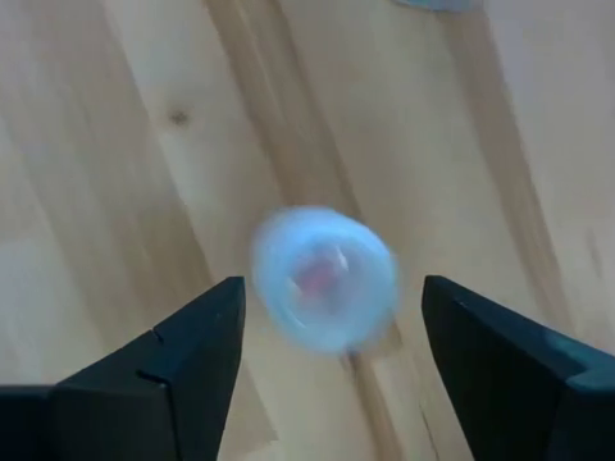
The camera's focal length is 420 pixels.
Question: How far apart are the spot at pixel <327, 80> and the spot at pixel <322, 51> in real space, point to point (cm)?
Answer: 1.0 cm

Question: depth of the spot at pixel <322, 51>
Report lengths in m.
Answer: 0.150 m

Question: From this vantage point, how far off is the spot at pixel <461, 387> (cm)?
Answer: 8.8 cm

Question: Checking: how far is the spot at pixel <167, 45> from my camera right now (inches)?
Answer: 5.6 in

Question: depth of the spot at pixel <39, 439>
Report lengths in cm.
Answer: 3.5 cm

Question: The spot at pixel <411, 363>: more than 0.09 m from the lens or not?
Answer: yes

